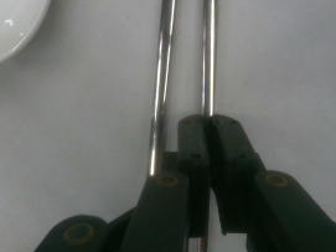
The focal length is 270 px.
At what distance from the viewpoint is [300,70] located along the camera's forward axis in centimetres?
10.3

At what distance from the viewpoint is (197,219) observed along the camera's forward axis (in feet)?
0.235

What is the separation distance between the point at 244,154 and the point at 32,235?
0.338ft

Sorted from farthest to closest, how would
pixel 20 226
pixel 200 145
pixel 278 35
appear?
pixel 20 226 → pixel 278 35 → pixel 200 145

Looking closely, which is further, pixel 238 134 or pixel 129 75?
pixel 129 75

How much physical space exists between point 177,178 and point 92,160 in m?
0.059

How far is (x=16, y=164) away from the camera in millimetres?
116

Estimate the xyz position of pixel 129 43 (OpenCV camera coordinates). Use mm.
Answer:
(-15, -32, 105)

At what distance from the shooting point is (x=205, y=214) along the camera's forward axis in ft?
0.235

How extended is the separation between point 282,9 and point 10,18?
103 millimetres

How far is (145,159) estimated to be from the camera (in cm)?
11.3

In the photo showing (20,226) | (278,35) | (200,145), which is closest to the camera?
(200,145)

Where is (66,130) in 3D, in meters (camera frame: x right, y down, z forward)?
(-0.041, 0.002, 0.113)

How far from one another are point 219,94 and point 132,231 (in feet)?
0.228

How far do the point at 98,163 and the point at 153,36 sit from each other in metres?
0.056

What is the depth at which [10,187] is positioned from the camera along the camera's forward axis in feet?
0.388

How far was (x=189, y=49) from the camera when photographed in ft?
0.341

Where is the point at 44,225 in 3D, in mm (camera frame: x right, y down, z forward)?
(-54, 43, 121)

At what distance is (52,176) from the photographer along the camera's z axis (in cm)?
11.7

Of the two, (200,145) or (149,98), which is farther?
(149,98)

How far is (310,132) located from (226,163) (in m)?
0.058

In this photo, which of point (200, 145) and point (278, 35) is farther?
point (278, 35)

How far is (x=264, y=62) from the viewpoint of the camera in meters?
0.103
